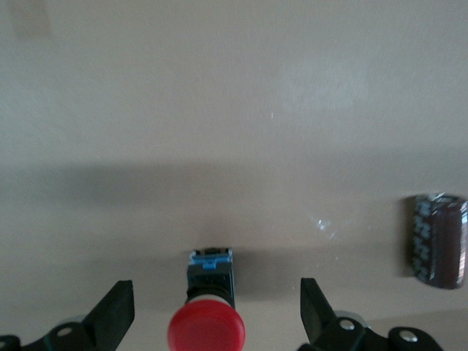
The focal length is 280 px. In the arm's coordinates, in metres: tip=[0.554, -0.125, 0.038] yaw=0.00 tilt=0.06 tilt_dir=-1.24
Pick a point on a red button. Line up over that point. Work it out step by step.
Red button: at (205, 325)
Where the gripper would land: (218, 285)
Offset right in the picture: about -0.005 m
Offset up in the picture: about -0.004 m
Picture right, in the arm's axes = (cos(yaw), sin(yaw)) = (cos(0.00), sin(0.00)) = (1.000, 0.000)
Picture up, in the arm's axes = (-sin(yaw), cos(yaw)) = (0.000, 1.000)
Move = offset right * picture right + offset up * picture up = -0.005 * (1.000, 0.000) + (-0.004) * (0.000, 1.000) = (-0.005, -0.004) m
Target = tip + move = (0.554, -0.125) + (-0.005, -0.004) = (0.549, -0.129) m
Distance to move = sqrt((-0.005)^2 + (-0.004)^2) = 0.006 m
Lined up already (within 0.02 m)? 0.006 < 0.02, so yes
